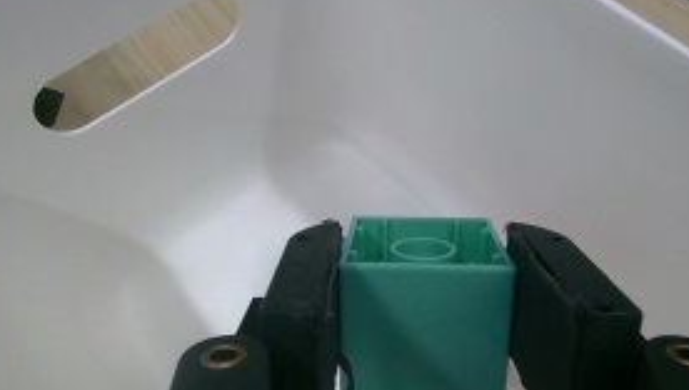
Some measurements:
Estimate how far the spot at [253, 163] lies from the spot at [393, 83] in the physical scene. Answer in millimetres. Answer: About 86 millimetres
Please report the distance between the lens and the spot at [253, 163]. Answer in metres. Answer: About 0.283 metres
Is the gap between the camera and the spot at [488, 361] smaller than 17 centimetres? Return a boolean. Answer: True
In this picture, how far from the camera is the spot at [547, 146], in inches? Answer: About 7.5 inches
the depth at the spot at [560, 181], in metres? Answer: About 0.193 metres
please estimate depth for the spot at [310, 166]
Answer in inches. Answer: About 11.4 inches
